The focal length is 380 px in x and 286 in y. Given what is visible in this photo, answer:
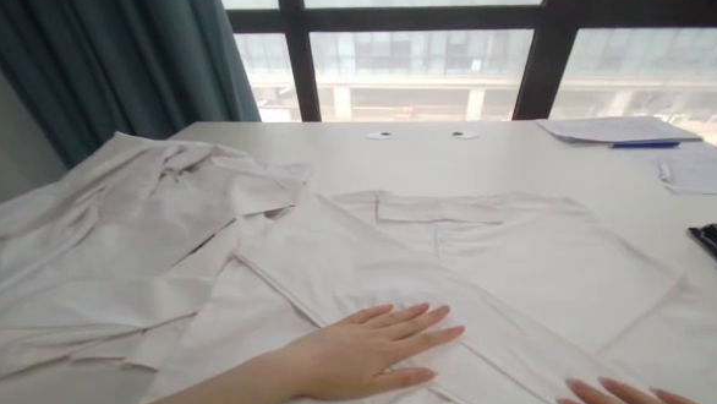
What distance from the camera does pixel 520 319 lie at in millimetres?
338

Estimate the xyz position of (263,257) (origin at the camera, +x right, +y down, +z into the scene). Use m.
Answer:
(-0.105, 0.084, 0.425)

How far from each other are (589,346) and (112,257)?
0.49 m

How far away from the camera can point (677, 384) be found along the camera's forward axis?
0.844 ft

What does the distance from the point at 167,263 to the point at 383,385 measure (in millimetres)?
278

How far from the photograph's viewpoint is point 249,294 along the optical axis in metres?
0.37

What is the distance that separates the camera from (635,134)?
887 mm

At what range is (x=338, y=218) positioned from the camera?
0.55 meters

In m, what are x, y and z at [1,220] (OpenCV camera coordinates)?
(-0.434, 0.035, 0.498)

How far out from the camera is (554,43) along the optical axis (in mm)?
1319

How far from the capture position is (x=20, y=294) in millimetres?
354

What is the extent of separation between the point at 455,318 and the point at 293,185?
396mm

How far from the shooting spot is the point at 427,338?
1.029 ft

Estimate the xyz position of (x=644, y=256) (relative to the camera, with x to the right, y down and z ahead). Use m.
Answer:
(0.341, 0.085, 0.429)

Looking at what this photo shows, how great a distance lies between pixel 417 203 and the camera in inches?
23.35
